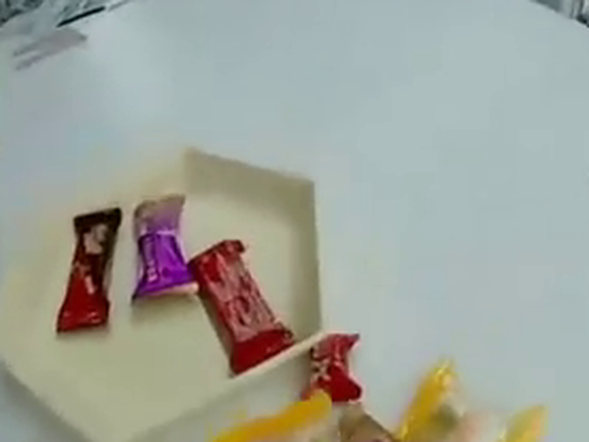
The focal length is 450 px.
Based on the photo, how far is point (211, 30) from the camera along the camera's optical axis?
2.161 ft

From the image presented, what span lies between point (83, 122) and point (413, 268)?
391mm

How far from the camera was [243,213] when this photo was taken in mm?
305

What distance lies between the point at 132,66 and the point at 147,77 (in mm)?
64

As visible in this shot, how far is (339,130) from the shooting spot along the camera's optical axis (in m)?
0.40

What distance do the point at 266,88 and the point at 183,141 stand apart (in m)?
0.12

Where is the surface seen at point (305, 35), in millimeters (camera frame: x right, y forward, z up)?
(14, 609, 272)

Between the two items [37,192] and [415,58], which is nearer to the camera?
[37,192]

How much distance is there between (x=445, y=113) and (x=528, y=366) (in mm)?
279

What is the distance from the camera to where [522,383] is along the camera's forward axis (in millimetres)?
208

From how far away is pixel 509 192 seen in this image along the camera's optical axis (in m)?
0.33

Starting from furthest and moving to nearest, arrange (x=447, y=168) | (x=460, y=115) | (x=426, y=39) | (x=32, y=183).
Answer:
(x=426, y=39), (x=460, y=115), (x=32, y=183), (x=447, y=168)

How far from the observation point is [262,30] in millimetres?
634

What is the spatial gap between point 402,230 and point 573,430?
0.554ft

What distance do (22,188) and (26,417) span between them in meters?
0.25

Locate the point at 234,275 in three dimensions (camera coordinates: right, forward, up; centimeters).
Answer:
(-3.3, 24.8, -3.0)

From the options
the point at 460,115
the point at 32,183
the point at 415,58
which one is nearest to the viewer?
the point at 32,183

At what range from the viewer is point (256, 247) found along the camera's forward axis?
282 mm

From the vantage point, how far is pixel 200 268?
0.26 meters

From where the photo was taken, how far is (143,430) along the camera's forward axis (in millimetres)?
176

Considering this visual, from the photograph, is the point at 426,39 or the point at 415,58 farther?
the point at 426,39

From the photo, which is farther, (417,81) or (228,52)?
(228,52)

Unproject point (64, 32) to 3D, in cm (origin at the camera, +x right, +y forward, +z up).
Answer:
(-47.7, 80.3, 42.3)
